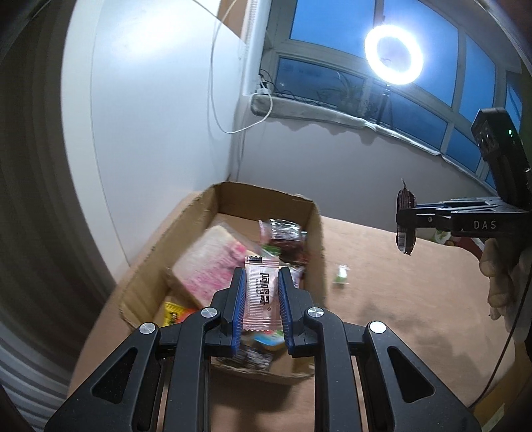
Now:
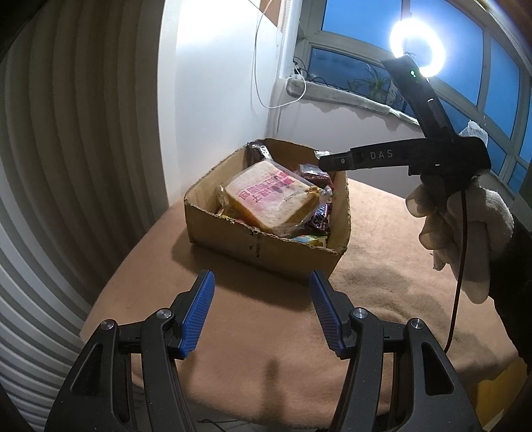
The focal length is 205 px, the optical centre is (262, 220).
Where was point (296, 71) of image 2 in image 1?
[261, 86]
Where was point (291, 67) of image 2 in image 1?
[256, 81]
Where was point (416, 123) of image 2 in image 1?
[394, 135]
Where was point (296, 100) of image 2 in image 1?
[262, 119]
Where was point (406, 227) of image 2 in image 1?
[390, 272]
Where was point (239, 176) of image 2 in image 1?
[188, 252]
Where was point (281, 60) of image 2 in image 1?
[245, 75]
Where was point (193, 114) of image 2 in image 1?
[128, 167]
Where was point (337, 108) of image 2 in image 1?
[306, 125]
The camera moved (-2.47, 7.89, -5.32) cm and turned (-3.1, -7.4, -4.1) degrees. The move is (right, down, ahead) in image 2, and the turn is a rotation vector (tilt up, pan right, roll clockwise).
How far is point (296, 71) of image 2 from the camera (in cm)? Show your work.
In image 1: (261, 86)
Lens distortion: too large to triangulate
Estimated depth: about 88.3 cm
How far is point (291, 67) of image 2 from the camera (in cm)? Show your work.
In image 1: (256, 81)
Lens distortion: too large to triangulate
Estimated depth: about 81.5 cm
